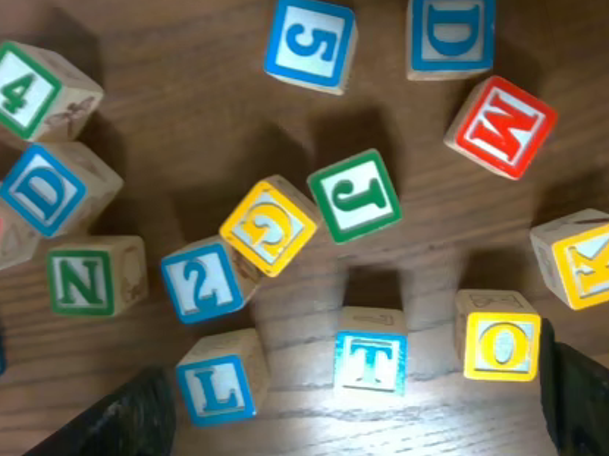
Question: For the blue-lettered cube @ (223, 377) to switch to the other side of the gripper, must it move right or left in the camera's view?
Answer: right

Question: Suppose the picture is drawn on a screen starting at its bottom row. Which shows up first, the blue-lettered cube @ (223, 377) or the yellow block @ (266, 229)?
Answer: the blue-lettered cube

